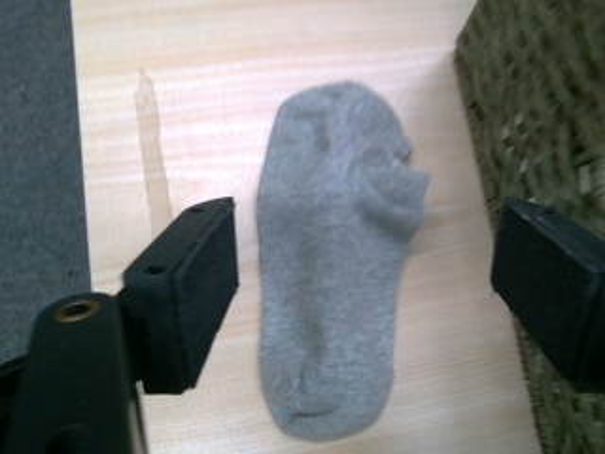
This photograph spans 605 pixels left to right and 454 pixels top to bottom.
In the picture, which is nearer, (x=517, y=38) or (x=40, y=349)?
(x=40, y=349)

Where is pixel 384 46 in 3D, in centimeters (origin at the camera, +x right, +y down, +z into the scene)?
(4.2, -9.2, 20.6)

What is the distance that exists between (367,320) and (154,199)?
110mm

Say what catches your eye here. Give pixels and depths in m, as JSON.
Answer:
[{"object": "grey sock", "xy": [337, 256], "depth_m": 0.166}]

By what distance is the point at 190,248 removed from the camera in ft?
0.267

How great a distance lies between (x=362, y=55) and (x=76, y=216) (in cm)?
81.0

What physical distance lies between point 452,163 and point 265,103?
95 mm

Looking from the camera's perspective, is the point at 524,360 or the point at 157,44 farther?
the point at 157,44

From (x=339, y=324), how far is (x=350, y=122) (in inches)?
3.41

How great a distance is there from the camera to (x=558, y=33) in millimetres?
125

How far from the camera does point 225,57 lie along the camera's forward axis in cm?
20.6

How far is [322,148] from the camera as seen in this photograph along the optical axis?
0.579 feet

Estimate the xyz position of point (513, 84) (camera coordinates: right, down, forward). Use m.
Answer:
(0.083, -0.056, 0.154)

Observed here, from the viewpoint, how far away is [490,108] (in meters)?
0.174

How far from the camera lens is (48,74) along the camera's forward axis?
0.916 m

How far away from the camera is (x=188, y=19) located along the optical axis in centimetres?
21.0

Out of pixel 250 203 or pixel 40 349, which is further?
pixel 250 203

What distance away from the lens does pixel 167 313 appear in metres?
0.073
